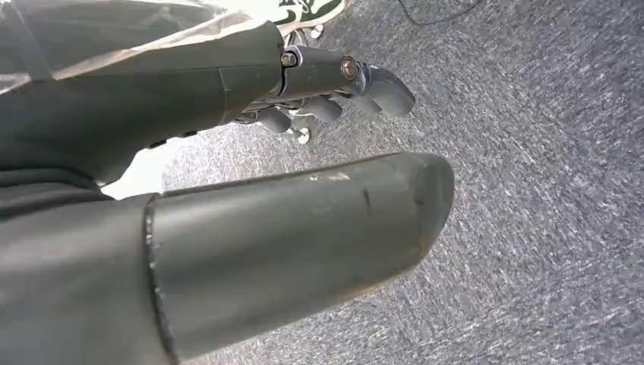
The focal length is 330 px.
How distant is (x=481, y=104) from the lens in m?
0.571

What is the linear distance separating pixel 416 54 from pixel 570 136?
1.102ft

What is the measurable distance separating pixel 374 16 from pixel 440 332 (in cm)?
70.2

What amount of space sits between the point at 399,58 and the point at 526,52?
0.836 feet

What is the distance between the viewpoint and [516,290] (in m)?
0.496

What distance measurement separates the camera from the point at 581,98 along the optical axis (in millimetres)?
471

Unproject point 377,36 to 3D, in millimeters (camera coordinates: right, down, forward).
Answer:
(116, -349, 765)

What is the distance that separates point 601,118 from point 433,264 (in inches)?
13.32

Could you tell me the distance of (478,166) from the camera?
0.562 meters

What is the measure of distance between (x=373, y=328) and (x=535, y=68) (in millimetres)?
560

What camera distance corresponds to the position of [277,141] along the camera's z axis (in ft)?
3.220

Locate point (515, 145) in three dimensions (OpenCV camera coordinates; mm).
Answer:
(305, -63, 525)

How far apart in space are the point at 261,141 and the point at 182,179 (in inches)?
23.66

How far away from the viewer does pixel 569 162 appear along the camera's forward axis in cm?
47.2

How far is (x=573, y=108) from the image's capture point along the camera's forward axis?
1.564 ft

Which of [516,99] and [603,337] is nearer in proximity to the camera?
[603,337]

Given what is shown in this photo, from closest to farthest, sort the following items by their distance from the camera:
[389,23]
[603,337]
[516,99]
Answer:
[603,337], [516,99], [389,23]

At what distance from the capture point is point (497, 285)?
20.28 inches

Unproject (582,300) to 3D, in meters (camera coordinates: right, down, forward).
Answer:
(0.349, 0.159, 0.440)

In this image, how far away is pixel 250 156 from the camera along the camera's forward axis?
1076 mm

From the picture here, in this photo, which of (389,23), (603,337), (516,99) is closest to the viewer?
(603,337)

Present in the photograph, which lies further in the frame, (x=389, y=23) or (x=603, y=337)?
(x=389, y=23)

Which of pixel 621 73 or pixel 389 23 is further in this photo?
pixel 389 23
